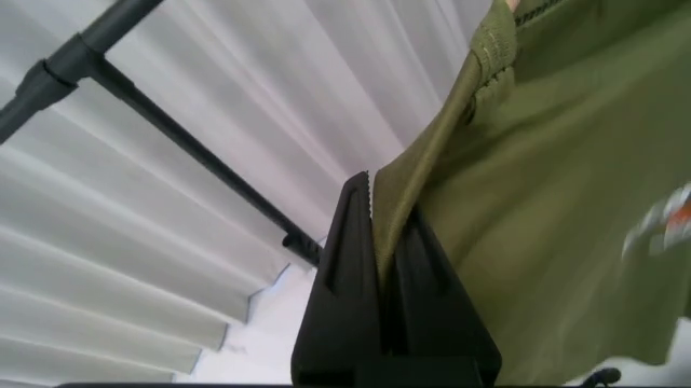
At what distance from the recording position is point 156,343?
137.2 centimetres

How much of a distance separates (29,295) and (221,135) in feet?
2.470

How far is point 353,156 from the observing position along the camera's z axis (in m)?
1.299

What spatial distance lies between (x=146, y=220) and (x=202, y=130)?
34.4 centimetres

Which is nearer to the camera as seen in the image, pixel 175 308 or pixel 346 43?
pixel 346 43

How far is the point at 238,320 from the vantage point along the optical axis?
4.804ft

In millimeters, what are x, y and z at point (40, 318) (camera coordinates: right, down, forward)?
(-968, 395, 1115)

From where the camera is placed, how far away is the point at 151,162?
99.4 cm

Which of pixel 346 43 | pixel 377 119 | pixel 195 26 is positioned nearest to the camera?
pixel 195 26

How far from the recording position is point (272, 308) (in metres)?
1.479

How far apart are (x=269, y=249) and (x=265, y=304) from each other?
1.057ft

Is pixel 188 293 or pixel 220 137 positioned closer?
pixel 220 137

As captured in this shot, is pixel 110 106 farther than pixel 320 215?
No

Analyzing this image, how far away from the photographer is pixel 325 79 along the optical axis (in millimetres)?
1100

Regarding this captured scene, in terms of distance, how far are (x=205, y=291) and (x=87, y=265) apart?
416 mm

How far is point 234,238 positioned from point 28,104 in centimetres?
99.0

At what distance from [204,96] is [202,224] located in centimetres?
45.2

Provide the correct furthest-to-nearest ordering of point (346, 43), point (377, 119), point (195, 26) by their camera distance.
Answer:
point (377, 119), point (346, 43), point (195, 26)

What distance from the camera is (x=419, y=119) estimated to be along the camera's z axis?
131.4 cm

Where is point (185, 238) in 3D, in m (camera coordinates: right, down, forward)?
(-0.535, 0.147, 1.195)

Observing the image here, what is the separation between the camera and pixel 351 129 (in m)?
1.242

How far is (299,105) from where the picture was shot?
3.596ft

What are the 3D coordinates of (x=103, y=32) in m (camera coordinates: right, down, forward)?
(-0.225, -0.155, 0.326)
